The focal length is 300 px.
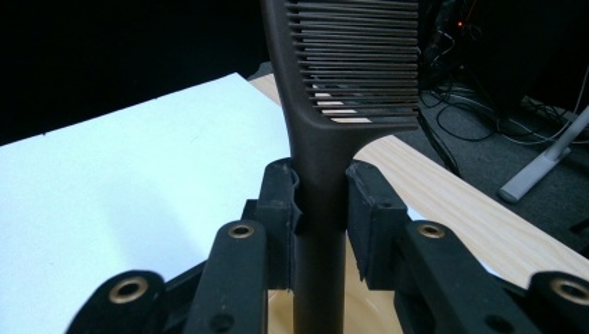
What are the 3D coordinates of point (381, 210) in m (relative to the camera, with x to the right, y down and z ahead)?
(0.022, 0.011, 0.075)

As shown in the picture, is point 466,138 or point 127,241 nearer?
point 127,241

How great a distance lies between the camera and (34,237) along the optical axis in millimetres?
241

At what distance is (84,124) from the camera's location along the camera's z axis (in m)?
0.34

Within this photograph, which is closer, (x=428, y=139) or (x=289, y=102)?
(x=289, y=102)

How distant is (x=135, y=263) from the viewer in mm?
230

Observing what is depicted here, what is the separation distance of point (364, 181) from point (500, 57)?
1.61 m

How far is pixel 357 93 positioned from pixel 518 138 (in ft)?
5.51

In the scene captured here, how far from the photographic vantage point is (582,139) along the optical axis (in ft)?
4.28

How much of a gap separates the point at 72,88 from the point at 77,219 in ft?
1.26

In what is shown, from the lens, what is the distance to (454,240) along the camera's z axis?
6.8cm

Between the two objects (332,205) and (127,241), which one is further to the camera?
(127,241)

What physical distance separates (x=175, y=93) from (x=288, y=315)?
1.018 feet

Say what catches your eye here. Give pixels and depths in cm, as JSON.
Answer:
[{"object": "dark comb", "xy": [327, 139], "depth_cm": 9.4}]

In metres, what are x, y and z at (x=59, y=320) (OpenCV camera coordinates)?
(-0.157, 0.103, 0.200)

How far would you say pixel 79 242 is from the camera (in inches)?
9.45

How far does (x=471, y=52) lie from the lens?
1536 mm

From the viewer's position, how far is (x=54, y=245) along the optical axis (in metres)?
0.24
